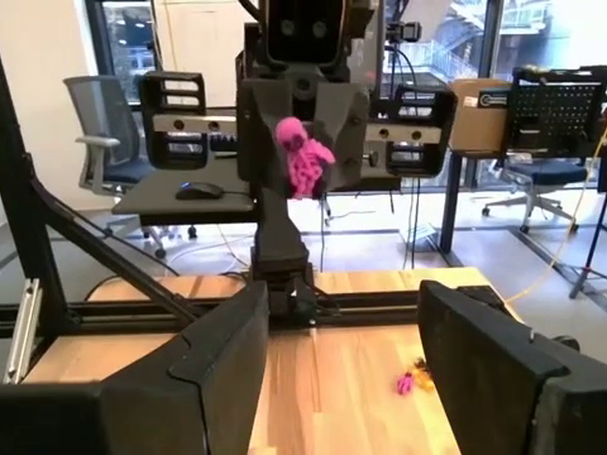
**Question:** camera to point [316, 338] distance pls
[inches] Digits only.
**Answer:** 25.7

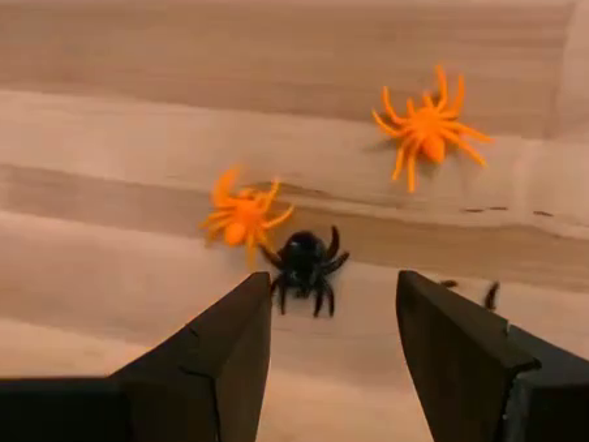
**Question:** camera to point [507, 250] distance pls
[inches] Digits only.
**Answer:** 4.9

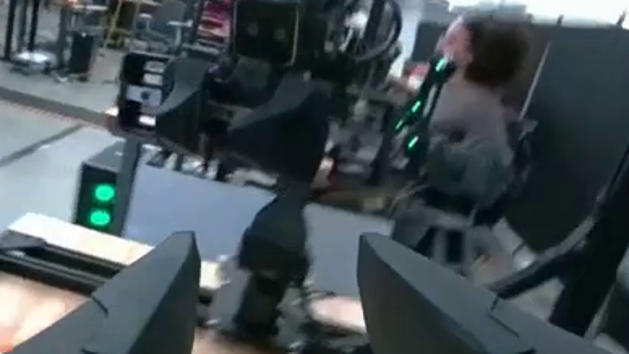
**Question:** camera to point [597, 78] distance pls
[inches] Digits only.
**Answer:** 140.0

